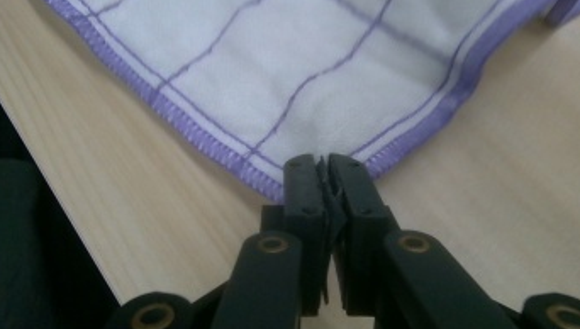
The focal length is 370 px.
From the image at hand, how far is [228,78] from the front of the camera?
0.122 meters

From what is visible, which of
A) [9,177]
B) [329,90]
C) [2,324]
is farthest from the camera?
[9,177]

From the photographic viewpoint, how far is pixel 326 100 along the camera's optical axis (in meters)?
0.115

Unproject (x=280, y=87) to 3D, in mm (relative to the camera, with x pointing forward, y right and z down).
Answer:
(120, -3, -25)

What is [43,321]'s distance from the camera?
188 mm

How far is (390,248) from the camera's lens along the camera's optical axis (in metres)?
0.069

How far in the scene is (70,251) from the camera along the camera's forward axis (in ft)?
0.657

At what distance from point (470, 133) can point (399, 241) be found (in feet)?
0.270

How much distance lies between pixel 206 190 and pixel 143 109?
4.1 centimetres

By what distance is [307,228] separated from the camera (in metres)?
0.076

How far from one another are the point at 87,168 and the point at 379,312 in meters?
0.114

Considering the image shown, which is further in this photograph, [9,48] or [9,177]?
[9,177]

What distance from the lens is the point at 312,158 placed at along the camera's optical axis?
0.327 feet

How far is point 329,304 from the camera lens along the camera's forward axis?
0.385 ft

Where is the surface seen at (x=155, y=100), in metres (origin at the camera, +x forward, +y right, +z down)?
(0.120, -0.044, -0.021)

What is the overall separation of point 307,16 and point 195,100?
0.175 ft

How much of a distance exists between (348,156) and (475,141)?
5.7 centimetres

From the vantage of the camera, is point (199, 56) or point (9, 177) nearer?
point (199, 56)

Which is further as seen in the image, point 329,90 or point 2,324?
point 2,324

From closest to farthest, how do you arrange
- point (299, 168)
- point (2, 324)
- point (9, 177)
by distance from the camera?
point (299, 168) < point (2, 324) < point (9, 177)

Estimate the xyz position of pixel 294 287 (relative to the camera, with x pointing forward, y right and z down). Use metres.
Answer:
(0.059, 0.001, 0.020)

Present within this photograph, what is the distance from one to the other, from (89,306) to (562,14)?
0.868 ft

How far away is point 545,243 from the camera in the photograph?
0.122 metres
